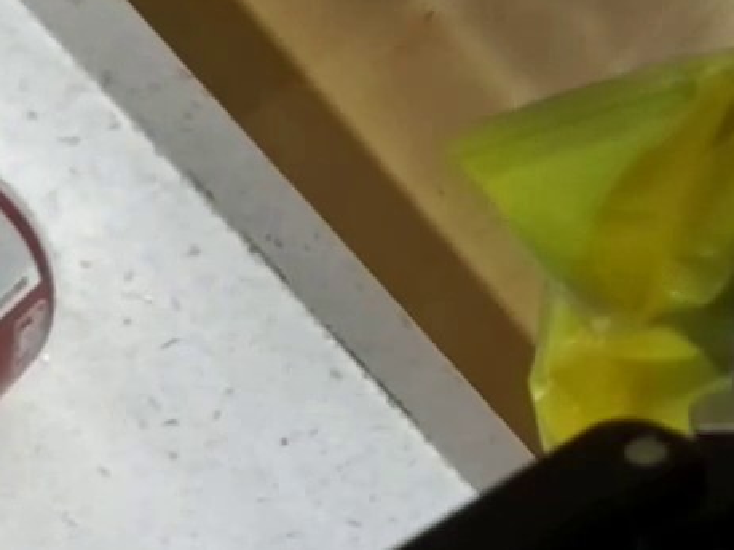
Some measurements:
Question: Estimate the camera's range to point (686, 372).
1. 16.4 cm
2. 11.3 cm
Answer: 1. 16.4 cm

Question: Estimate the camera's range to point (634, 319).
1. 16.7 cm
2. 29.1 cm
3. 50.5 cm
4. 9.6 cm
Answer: 1. 16.7 cm

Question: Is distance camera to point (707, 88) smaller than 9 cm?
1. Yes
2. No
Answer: 2. No

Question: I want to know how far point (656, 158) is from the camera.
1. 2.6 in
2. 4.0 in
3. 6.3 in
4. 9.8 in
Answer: 3. 6.3 in

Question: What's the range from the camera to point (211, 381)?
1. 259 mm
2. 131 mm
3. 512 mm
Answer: 1. 259 mm

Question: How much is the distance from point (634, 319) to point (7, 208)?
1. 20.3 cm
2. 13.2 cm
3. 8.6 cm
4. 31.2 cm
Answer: 2. 13.2 cm

